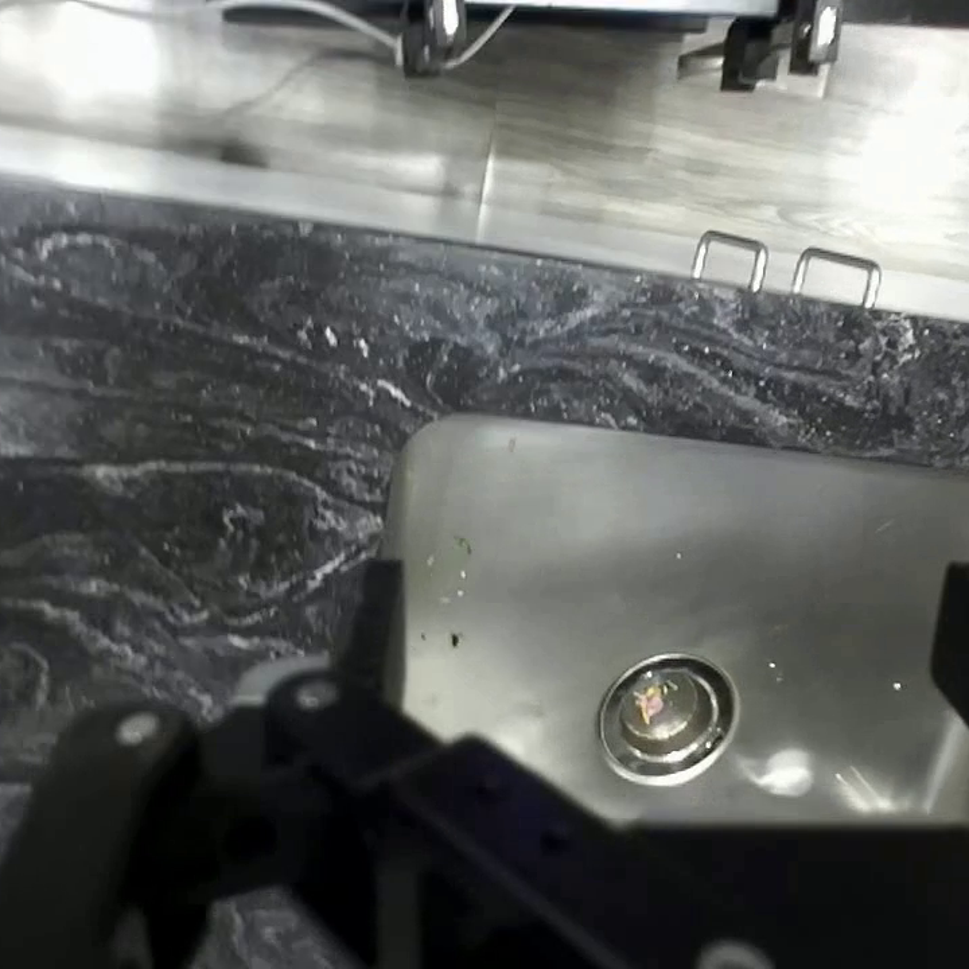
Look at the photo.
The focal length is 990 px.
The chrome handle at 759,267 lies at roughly 0.591 meters from the camera.
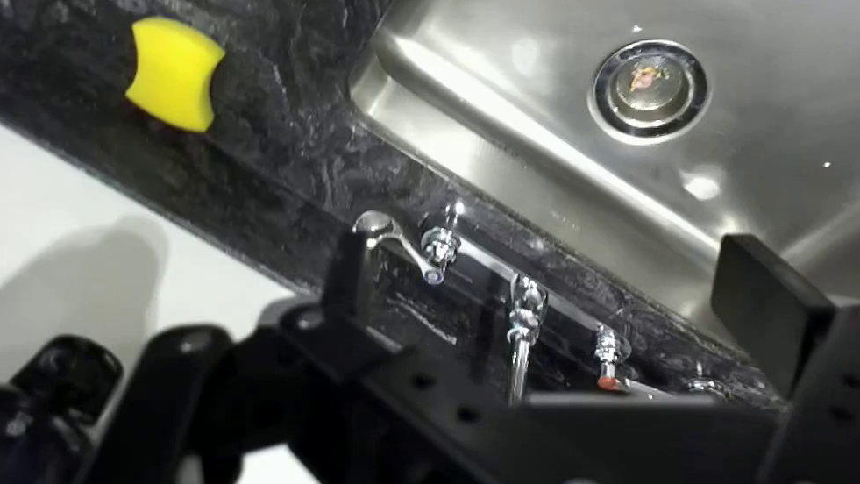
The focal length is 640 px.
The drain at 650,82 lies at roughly 0.662 meters from the camera.
